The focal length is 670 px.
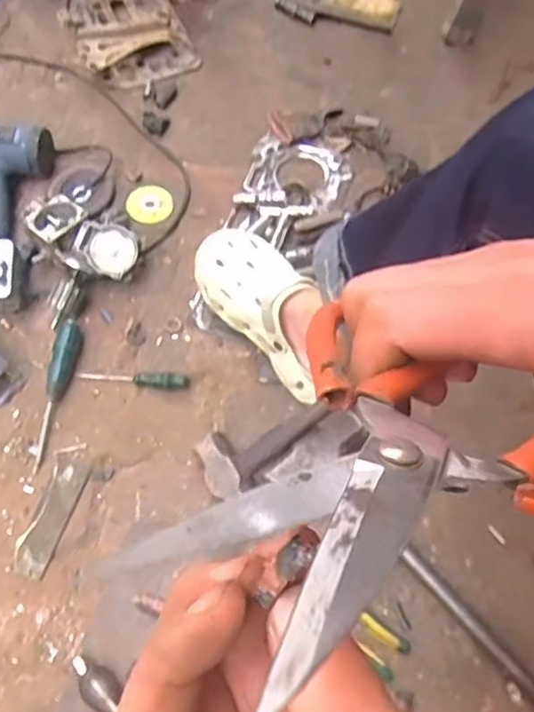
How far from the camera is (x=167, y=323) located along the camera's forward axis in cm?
84.6

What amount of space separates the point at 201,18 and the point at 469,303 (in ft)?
3.166

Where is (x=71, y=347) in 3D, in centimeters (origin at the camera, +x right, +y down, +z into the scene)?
(-23.3, -1.0, 80.1)

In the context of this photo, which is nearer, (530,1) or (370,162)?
(370,162)

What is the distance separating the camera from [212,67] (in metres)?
1.002

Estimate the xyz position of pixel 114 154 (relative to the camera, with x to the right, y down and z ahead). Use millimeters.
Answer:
(-210, -277, 929)

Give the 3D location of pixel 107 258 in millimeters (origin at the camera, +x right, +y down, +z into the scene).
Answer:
(-196, -120, 829)

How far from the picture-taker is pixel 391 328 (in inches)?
8.05

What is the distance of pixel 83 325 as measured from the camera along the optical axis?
32.96 inches

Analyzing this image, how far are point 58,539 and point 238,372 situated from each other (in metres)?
0.283

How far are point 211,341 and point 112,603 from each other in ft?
1.090

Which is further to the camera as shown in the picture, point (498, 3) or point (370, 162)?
point (498, 3)

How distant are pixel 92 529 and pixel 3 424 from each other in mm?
168

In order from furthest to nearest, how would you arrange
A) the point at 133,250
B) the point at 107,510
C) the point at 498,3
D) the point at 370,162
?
the point at 498,3 → the point at 370,162 → the point at 133,250 → the point at 107,510

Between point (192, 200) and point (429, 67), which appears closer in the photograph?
point (192, 200)

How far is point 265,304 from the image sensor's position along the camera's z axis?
2.481ft

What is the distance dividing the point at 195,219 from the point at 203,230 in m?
0.019

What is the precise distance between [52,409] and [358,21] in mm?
743

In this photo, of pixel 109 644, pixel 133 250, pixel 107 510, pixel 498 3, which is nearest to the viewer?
pixel 109 644

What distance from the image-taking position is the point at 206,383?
82.5cm

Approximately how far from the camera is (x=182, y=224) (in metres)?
0.907

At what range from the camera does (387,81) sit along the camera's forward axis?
3.301ft

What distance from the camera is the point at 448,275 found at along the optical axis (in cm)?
21.7
